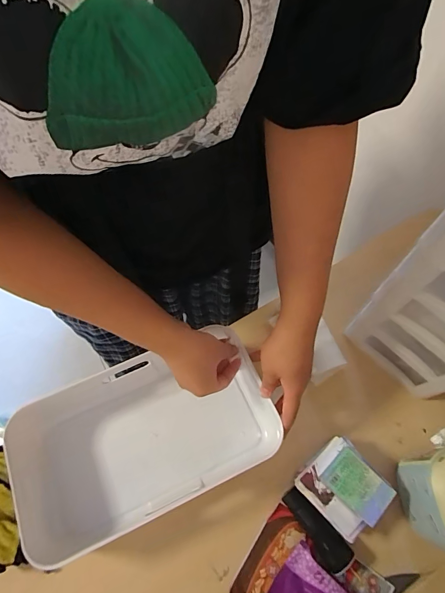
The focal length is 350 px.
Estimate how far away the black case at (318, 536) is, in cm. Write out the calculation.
Endpoints: (283, 495), (345, 568)
Physical size ≈ 11.6 cm
Size in pixels = √((345 − 283)² + (568 − 495)²) = 96 px
Depth = focal length × physical size ÷ size in pixels = 350 × 11.6 ÷ 96 = 42.3 cm
